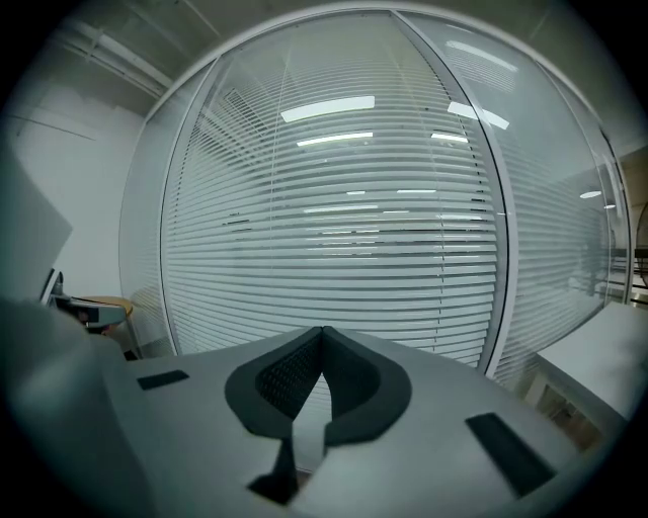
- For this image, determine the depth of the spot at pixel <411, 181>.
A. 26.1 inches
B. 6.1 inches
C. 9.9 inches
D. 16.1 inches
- C.
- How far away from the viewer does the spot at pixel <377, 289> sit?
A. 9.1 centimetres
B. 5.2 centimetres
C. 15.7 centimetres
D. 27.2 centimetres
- D.
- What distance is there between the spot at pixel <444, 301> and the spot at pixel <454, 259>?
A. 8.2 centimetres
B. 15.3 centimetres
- A.
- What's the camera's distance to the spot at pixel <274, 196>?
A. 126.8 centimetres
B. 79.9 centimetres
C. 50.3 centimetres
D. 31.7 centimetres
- D.
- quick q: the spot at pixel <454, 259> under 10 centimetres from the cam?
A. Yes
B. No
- B.
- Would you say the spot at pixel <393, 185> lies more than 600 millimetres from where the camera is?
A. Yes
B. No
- B.
